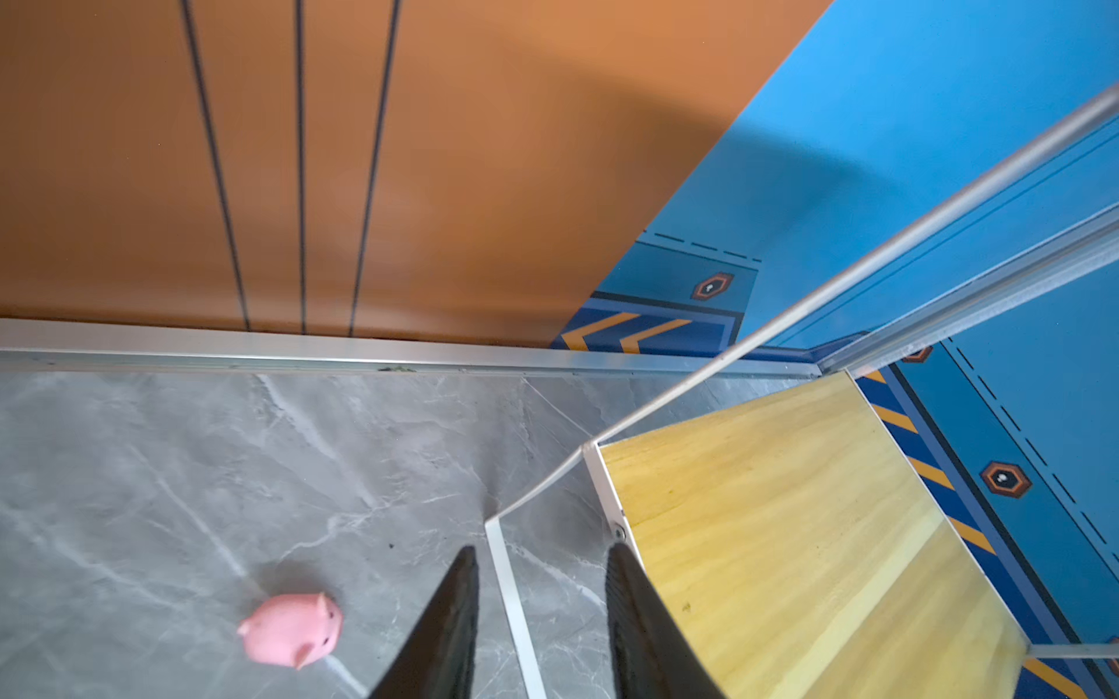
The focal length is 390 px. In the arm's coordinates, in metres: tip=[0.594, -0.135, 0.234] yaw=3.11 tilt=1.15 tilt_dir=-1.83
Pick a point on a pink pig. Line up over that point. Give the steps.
Pink pig: pixel (293, 629)
Where the gripper would land: (390, 623)
Offset right in the image ≈ -0.053 m
Offset up in the image ≈ -0.005 m
Image right, in the arm's axes = (cos(yaw), sin(yaw)) = (cos(3.11), sin(3.11)) = (-1.000, 0.032)
Image up, in the arm's axes = (-sin(yaw), cos(yaw)) = (-0.032, -1.000)
Move = offset right × image right + offset up × image up = -0.053 × (-1.000, 0.032) + (-0.005) × (-0.032, -1.000) = (0.053, 0.003) m
New position = tip + move = (0.594, -0.135) + (0.053, 0.003) = (0.647, -0.132) m
Length of the move = √(0.053² + 0.003²) = 0.053 m
Lined up to begin with (within 0.02 m)? 0.053 ≥ 0.02, so no
